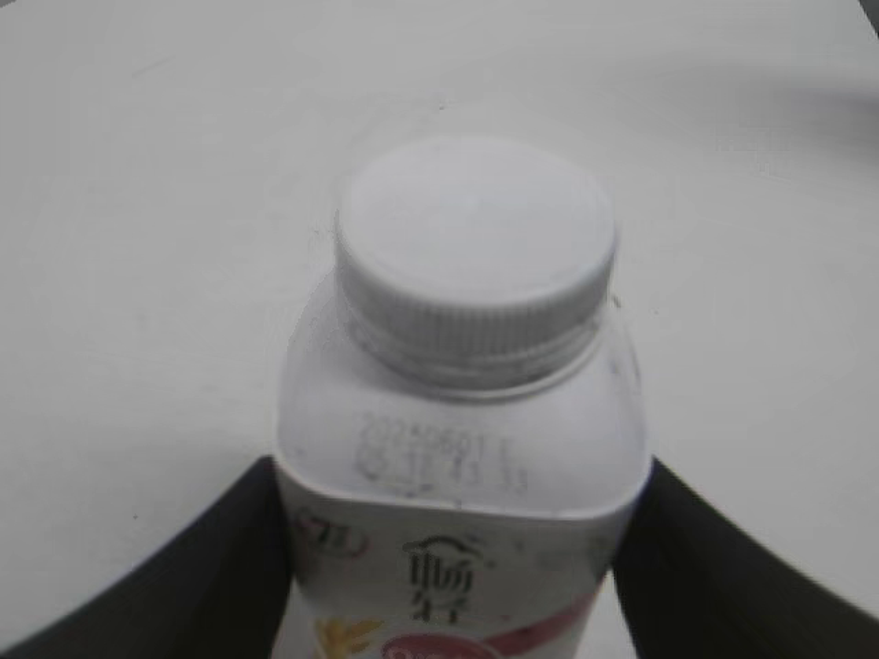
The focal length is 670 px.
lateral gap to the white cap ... 2 mm to the right
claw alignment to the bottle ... 0 mm to the right and 28 mm up
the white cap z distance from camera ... 83 mm
